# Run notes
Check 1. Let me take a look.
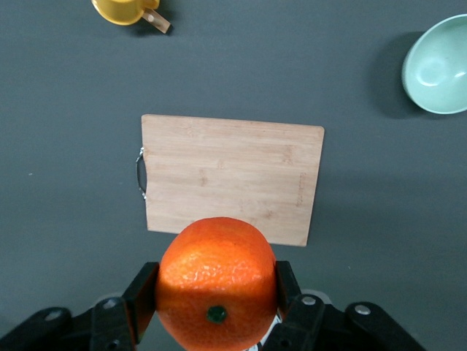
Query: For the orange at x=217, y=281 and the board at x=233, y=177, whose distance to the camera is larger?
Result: board
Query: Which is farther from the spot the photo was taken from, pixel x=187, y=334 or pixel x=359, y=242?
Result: pixel x=359, y=242
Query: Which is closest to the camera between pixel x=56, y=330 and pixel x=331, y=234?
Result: pixel x=56, y=330
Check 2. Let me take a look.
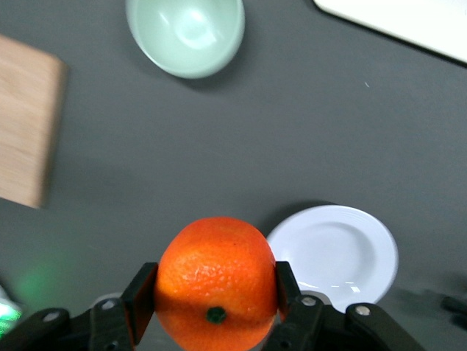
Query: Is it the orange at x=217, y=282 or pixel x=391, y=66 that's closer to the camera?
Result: orange at x=217, y=282
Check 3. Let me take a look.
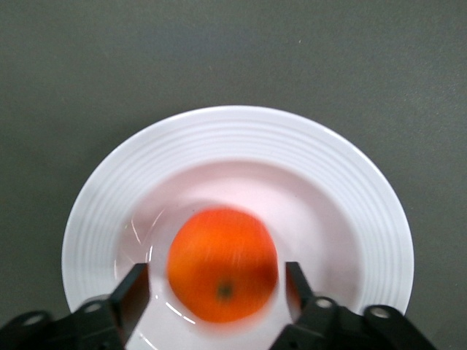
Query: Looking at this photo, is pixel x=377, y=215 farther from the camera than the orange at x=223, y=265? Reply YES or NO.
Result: YES.
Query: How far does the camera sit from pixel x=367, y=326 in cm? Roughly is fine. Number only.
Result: 10
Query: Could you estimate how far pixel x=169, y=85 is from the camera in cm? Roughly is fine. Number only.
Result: 18
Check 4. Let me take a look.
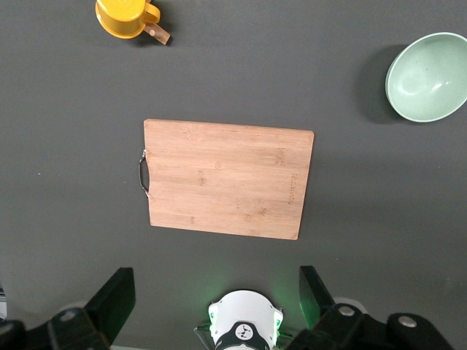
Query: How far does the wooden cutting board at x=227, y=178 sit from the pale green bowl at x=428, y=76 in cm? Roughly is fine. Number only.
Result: 40
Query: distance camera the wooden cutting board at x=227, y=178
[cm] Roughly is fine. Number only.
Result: 58
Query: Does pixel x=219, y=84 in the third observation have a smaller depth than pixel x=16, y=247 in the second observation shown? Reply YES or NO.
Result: YES.
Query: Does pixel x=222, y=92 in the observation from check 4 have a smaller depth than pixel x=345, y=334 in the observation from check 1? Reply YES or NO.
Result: NO.
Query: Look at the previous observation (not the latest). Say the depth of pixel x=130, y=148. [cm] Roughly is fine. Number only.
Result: 16
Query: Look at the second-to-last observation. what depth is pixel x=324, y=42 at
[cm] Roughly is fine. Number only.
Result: 17
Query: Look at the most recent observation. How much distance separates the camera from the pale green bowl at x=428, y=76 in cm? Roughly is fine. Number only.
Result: 49
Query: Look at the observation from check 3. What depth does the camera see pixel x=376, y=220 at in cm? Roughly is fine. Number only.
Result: 17
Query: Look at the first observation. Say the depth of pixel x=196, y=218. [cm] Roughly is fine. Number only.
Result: 57
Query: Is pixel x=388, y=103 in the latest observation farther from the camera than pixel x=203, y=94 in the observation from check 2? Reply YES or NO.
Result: YES.
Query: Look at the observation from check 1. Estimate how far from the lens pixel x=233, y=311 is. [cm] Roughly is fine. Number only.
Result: 13
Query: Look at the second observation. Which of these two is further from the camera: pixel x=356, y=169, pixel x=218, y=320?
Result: pixel x=356, y=169
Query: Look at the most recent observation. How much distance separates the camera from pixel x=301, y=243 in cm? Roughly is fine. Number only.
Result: 63
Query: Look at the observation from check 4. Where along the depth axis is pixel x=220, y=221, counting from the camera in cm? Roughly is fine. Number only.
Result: 61
